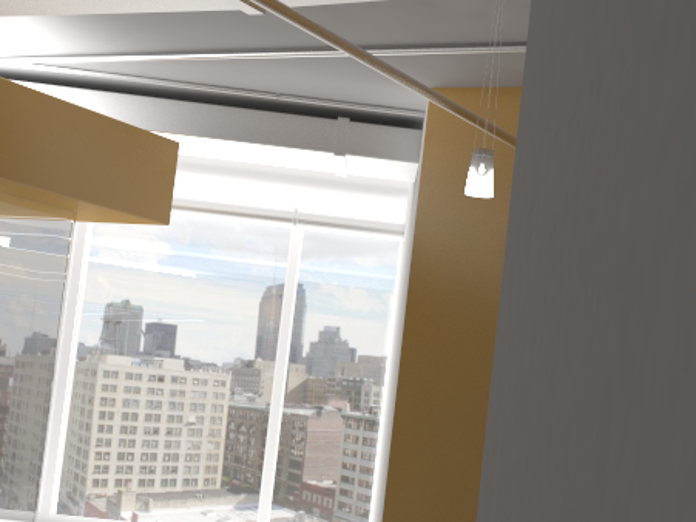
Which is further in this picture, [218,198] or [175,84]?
[218,198]

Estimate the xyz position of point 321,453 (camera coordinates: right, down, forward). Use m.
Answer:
(-0.35, 2.60, 18.52)

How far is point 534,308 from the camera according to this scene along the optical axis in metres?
1.95

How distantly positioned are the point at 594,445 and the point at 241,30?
8.77 meters

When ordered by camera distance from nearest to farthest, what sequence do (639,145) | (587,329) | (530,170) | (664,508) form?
(664,508), (639,145), (587,329), (530,170)

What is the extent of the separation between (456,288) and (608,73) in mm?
8943

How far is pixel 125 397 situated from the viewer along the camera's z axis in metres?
18.6

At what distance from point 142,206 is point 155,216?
18 cm

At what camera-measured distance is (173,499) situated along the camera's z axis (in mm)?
18474

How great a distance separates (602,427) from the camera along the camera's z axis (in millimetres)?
1277

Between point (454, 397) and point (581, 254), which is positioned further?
point (454, 397)

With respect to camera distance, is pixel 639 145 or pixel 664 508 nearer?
pixel 664 508

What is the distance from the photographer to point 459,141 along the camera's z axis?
10597 mm

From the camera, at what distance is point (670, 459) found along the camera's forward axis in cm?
98

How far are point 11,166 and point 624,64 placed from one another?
906 cm

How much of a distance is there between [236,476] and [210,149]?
7.18 m

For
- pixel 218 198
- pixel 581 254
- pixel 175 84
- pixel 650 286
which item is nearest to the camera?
pixel 650 286

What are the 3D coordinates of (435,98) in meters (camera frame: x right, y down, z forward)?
(0.51, -0.94, 7.96)

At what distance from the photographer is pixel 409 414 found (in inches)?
412

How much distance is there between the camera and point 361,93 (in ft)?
37.0

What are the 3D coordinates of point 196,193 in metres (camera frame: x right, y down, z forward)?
(-1.96, -0.87, 18.20)

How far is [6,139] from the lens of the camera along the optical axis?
10000mm

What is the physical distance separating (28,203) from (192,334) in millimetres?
7944
